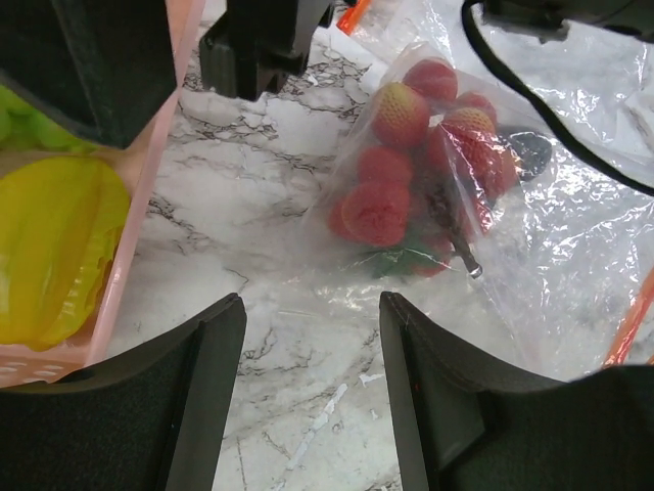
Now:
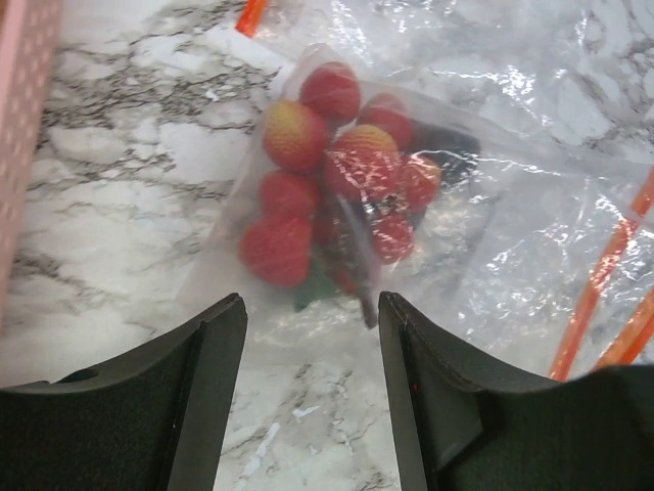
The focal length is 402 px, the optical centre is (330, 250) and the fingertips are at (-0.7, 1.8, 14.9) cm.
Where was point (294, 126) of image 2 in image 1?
[406, 103]
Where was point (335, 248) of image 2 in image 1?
[430, 216]
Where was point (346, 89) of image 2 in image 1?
[451, 78]
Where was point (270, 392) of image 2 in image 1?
[341, 354]
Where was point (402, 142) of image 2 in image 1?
[495, 130]
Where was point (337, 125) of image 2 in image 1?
[438, 109]
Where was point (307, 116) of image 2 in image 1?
[417, 96]
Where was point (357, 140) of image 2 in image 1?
[464, 119]
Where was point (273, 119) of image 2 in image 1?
[387, 96]
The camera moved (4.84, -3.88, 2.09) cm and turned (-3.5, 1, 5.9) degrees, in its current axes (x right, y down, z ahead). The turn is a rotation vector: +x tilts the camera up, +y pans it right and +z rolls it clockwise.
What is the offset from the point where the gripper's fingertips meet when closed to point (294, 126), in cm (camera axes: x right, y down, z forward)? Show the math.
Match in image 1: (406, 103)
Lens distortion: small
Corrected for the turn = (406, 103) rotated by (3.5, -1, -5.9) degrees = (383, 68)
Shift in x = 383 - 294 = 89 px
Pixels from centre = 383 - 330 = 53 px
Depth = (focal length * move right - pixels from centre * move ahead) / shift = (402 * 4.84 - 53 * 2.09) / 89 = (1945.68 - 110.77) / 89 = 1834.91 / 89 = 20.6 cm
Right of the camera = (x - centre x) * depth / focal length = (294 - 330) * 20.6 / 402 = -1.8 cm
Down from the camera = (y - centre y) * depth / focal length = (126 - 250) * 20.6 / 402 = -6.4 cm
Offset = (right, down, depth) - fingertips = (-1.8, -6.4, 20.6) - (-0.7, 1.8, 14.9) = (-1.1, -8.2, 5.7) cm
Between the fingers? no
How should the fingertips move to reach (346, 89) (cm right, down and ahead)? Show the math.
Match in image 1: (451, 78)
Lens distortion: small
Corrected for the turn = (451, 78) rotated by (3.5, -1, -5.9) degrees = (427, 37)
Shift in x = 427 - 346 = 81 px
Pixels from centre = 427 - 330 = 97 px
Depth = (focal length * move right - pixels from centre * move ahead) / shift = (402 * 4.84 - 97 * 2.09) / 81 = (1945.68 - 202.73) / 81 = 1742.95 / 81 = 21.5 cm
Right of the camera = (x - centre x) * depth / focal length = (346 - 330) * 21.5 / 402 = 0.9 cm
Down from the camera = (y - centre y) * depth / focal length = (89 - 250) * 21.5 / 402 = -8.6 cm
Offset = (right, down, depth) - fingertips = (0.9, -8.6, 21.5) - (-0.7, 1.8, 14.9) = (1.6, -10.4, 6.6) cm
Between the fingers? no
